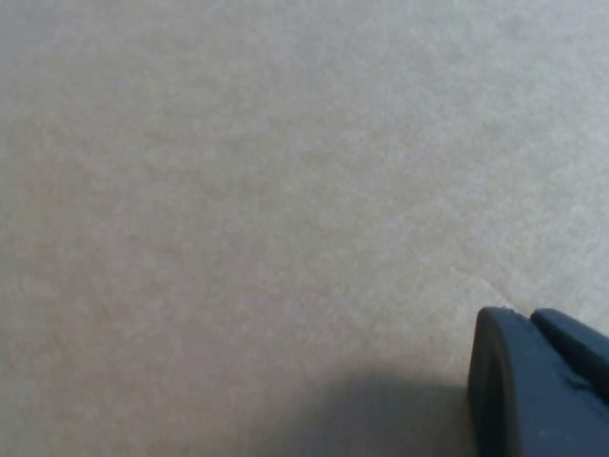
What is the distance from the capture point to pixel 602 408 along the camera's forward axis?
80 mm

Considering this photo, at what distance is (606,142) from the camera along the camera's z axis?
14.6 cm

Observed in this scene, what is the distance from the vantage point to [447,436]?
0.357ft

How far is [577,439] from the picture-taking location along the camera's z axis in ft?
0.22
